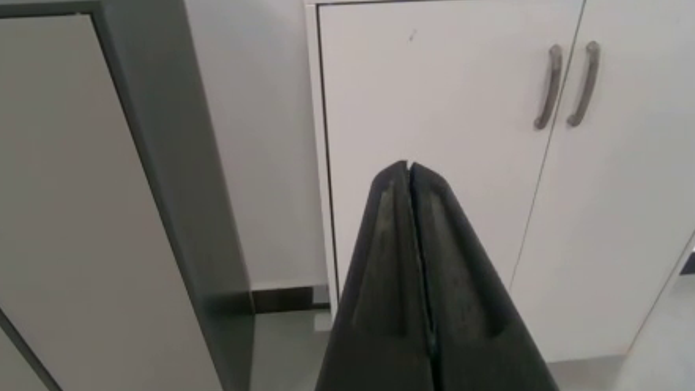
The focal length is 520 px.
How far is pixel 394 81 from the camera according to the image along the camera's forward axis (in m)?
0.444

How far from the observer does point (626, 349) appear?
0.739 metres

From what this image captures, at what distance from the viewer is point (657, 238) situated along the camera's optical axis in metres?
0.604

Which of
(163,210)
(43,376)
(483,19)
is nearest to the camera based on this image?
(483,19)

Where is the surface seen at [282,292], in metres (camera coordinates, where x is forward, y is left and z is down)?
(0.961, 0.120, 0.180)

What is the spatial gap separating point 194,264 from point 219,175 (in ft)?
0.641

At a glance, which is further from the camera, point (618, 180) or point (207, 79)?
point (207, 79)

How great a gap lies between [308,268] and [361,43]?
1.889ft

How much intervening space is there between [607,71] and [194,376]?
2.024 ft

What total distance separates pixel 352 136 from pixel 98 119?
0.222 meters

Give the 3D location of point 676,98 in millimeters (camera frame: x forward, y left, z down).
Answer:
(481, -316, -93)

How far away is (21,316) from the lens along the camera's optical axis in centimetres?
60.6

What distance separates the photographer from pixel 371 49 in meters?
0.426

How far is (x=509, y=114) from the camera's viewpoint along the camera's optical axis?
47.4 cm

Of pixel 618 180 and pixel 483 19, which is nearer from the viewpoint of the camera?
pixel 483 19

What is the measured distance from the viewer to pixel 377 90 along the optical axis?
44.9 centimetres

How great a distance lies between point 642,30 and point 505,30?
12.5 centimetres

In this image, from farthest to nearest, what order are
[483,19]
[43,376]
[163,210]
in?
[43,376]
[163,210]
[483,19]

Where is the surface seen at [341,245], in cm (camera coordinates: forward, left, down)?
(56.0, 0.7, 5.4)

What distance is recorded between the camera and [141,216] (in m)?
0.525

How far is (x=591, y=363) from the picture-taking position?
0.799 meters

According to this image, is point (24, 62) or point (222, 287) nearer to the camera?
point (24, 62)

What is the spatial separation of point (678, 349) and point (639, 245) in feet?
1.393
